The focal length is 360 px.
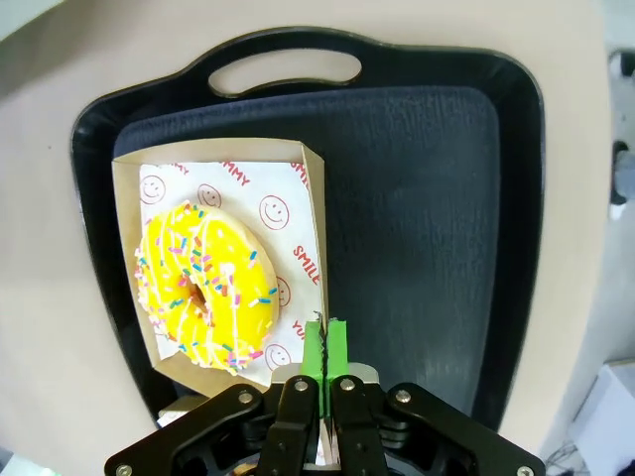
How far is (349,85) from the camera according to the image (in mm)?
189

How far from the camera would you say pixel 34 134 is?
0.21 metres

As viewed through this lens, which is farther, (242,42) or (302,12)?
(302,12)

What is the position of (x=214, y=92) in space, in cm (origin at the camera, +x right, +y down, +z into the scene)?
(-6.0, -8.8, 18.9)

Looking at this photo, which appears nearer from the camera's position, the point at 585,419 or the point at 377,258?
the point at 377,258

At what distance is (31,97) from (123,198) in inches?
5.89

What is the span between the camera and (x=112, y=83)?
7.84 inches

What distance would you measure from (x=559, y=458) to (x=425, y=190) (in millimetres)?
2263

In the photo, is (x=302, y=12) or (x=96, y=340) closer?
(x=302, y=12)

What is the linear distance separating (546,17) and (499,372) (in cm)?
25.0

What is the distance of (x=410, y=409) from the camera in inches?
3.57

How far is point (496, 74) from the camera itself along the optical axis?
168mm

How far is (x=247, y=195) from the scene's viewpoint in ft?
0.54

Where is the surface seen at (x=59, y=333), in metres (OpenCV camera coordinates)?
(-0.251, 0.085, 0.277)

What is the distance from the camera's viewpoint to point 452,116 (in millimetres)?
191

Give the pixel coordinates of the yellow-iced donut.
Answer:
[206, 288]

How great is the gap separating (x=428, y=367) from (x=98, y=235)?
25.2cm

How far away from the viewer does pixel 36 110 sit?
207 millimetres
